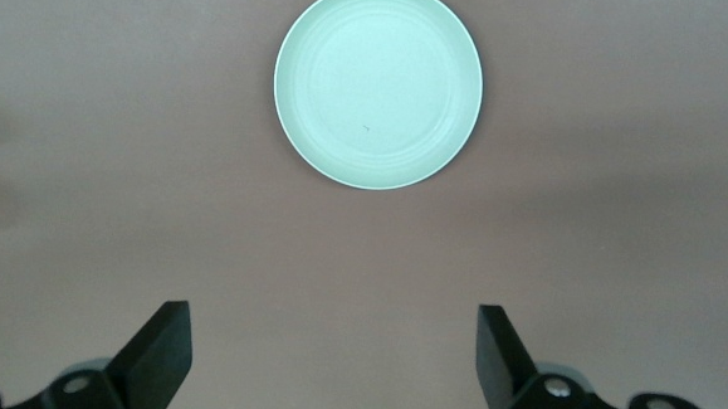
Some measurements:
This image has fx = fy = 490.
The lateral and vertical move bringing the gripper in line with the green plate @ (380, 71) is 2.6cm to the right and 8.8cm up.
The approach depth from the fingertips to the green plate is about 39.4cm.
